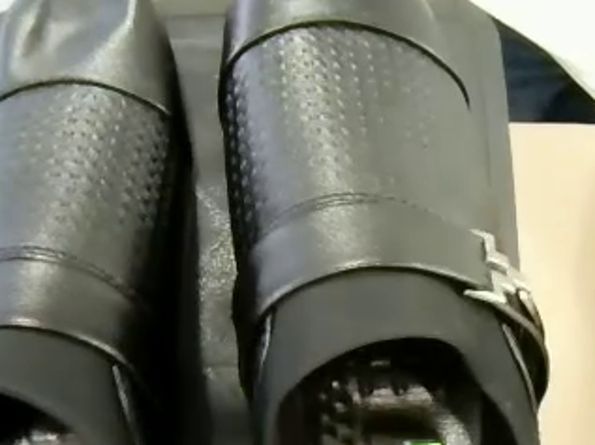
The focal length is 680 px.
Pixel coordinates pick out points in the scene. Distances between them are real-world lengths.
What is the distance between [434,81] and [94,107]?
9.5cm

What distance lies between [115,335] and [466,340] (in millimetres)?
77

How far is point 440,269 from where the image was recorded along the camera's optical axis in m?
0.15

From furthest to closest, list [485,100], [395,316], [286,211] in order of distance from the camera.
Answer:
[485,100] > [286,211] > [395,316]

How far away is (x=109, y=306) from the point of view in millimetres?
150

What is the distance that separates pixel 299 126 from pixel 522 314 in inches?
2.83

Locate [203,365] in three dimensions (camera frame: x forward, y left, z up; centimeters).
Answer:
(21.1, 3.0, -4.5)

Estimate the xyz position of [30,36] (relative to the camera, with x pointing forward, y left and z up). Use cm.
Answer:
(19.8, 8.3, 6.0)

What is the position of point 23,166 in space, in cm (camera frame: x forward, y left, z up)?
(16.6, 7.0, 1.6)

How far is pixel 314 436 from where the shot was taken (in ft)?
0.49

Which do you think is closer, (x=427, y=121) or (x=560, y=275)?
(x=427, y=121)

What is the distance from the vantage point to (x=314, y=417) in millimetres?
151

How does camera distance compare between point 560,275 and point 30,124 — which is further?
point 560,275

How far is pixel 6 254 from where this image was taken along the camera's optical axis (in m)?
0.15

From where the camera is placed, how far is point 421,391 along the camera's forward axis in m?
0.15

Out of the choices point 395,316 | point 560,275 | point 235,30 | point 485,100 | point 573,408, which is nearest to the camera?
point 395,316

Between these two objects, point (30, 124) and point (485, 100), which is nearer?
point (30, 124)

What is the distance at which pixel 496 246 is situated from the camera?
0.16 metres

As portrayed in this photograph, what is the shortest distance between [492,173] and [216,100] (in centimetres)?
10.3

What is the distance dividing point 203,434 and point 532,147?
262 millimetres

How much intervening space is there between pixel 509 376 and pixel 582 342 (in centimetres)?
21.2

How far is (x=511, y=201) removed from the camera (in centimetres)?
24.9

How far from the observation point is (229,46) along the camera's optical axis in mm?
208
